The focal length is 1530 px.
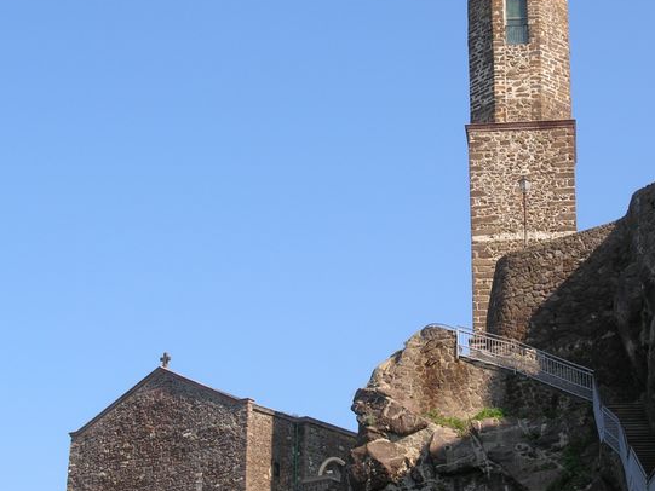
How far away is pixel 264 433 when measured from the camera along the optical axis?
4109cm

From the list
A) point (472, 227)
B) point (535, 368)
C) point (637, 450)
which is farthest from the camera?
point (472, 227)

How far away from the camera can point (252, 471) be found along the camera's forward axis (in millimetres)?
40454

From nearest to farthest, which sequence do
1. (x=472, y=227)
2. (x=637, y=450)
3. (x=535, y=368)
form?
(x=637, y=450) < (x=535, y=368) < (x=472, y=227)

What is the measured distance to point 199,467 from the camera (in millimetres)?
41386

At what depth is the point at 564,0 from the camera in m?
43.5

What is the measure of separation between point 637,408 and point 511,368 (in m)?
3.50

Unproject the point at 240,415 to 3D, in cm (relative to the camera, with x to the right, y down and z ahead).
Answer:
(-231, 451, 4089)

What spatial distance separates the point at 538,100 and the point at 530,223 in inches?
141

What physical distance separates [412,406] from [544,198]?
8827 millimetres

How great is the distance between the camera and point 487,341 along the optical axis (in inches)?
1426

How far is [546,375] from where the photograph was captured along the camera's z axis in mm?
33998

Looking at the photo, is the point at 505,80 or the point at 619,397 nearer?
the point at 619,397

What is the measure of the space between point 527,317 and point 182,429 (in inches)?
425

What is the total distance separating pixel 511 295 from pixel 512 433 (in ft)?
17.5

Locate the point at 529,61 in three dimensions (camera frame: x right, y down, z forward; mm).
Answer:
(5563, -5082, 42014)

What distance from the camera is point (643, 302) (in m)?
31.8

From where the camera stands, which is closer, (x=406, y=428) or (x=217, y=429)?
(x=406, y=428)

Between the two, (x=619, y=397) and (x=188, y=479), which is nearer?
(x=619, y=397)

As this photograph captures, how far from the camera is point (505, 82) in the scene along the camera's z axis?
41984mm

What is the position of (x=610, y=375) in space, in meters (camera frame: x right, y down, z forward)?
(6.29, 2.89, 33.91)

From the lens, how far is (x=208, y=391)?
41.8 meters

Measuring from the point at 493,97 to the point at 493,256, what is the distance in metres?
4.67
